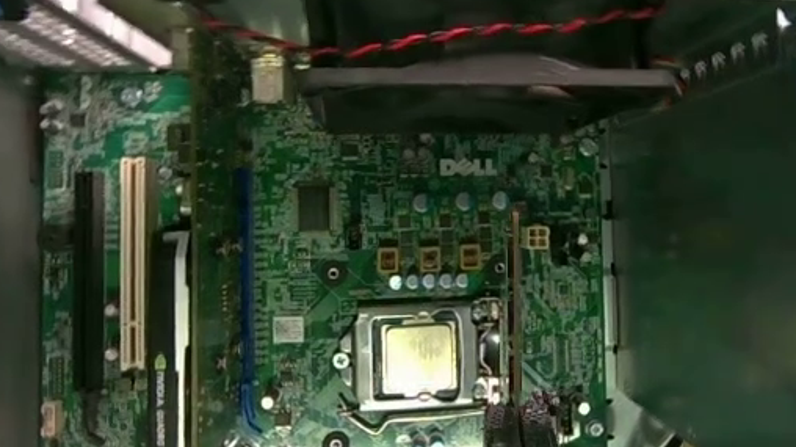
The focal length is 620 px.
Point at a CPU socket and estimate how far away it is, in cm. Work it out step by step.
Pixel: (412, 350)
Opposite edges: (344, 360), (477, 352)
Apparent span = sqrt((477 - 344)**2 + (360 - 352)**2) = 133 px
Real span ~ 5.9 cm
Distance = focal length * real span / apparent span = 620 * 5.9 / 133 = 27.5 cm
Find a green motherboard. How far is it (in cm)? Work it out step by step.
Pixel: (343, 247)
Opposite edges: (45, 302), (602, 284)
Apparent span = sqrt((602 - 45)**2 + (302 - 284)**2) = 557 px
Real span ~ 24.3 cm
Distance = focal length * real span / apparent span = 620 * 24.3 / 557 = 27.0 cm
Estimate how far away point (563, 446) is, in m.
0.289
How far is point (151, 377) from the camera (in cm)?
19.8
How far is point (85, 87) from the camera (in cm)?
26.4
